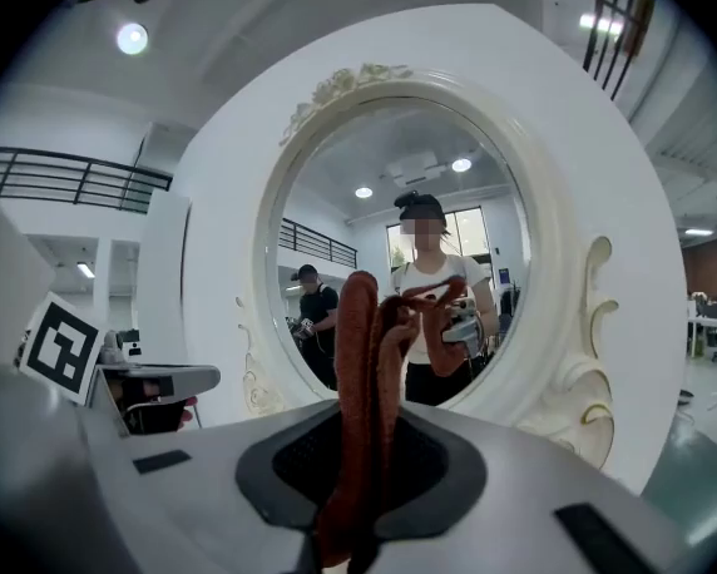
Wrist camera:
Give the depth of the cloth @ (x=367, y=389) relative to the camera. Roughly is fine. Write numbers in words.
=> Eighty-five millimetres.
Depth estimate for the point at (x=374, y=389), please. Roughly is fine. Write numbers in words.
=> Eighty-seven millimetres.
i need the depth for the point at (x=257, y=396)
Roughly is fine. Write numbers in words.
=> Three hundred thirty-seven millimetres.
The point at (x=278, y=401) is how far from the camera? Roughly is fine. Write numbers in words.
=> Three hundred twenty millimetres.
